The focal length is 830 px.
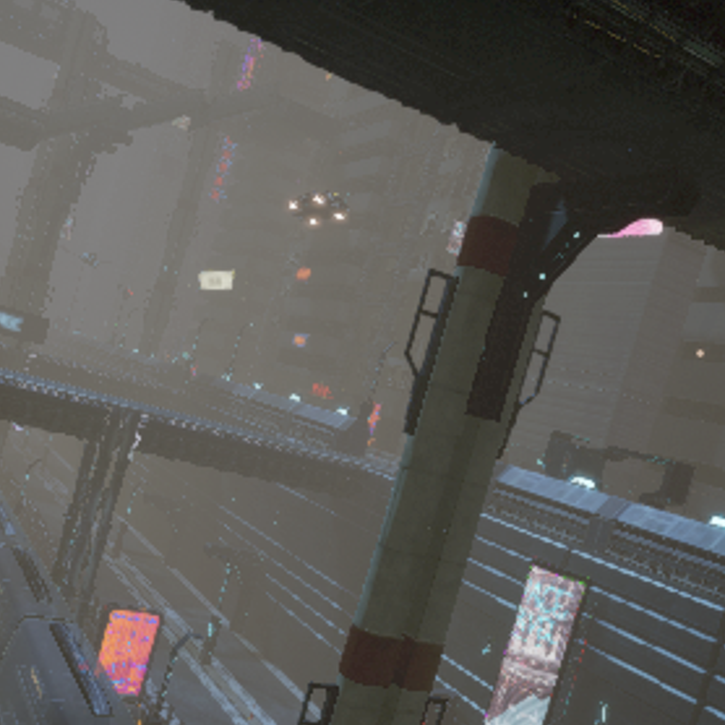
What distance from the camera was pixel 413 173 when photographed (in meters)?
70.3

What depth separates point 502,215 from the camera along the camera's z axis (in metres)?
18.3

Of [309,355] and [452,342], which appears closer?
[452,342]

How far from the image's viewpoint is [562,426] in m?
48.4

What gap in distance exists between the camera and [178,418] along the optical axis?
119 ft

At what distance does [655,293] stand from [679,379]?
15.3ft

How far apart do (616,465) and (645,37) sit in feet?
120

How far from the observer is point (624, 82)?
13069 mm

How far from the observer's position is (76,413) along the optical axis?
34.6 m

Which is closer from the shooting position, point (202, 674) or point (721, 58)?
point (721, 58)

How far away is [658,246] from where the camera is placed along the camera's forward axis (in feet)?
153

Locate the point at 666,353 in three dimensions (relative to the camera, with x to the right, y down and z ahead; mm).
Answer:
(15187, -284, 47511)

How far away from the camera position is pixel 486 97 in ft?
48.0

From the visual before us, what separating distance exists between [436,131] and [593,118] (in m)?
52.1

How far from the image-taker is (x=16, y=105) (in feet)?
205

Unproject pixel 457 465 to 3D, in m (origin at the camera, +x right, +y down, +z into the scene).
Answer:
(1.90, 2.29, 18.78)

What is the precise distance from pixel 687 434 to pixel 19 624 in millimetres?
34065

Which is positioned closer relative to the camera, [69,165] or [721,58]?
[721,58]

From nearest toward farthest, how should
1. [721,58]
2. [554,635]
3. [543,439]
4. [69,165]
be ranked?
[721,58], [554,635], [543,439], [69,165]

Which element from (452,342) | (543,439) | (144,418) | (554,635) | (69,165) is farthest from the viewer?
(69,165)

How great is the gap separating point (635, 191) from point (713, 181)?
1248 mm

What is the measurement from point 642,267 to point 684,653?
24.8m

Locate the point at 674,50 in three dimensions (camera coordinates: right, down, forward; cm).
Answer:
(402, -415, 1254)
